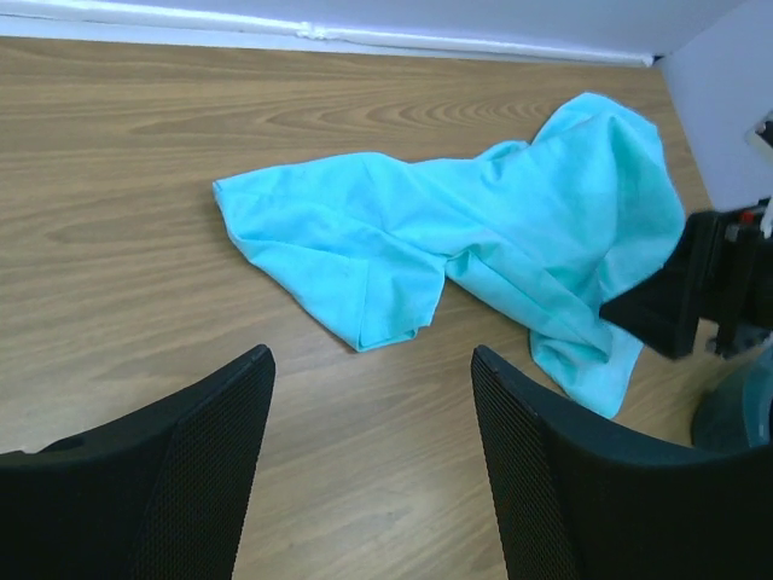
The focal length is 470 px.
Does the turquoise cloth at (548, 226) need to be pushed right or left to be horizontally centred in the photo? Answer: Left
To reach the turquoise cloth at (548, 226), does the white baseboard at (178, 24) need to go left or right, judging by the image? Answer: Right
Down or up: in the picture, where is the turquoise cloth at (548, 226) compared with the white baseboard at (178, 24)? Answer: Down
